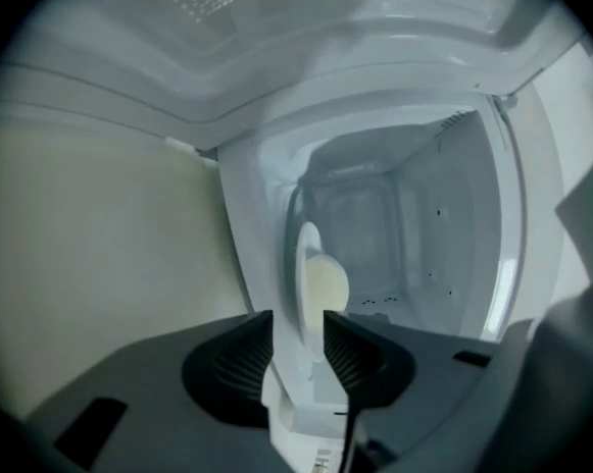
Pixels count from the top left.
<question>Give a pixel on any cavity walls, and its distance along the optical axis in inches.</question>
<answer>(427, 230), 8 in</answer>
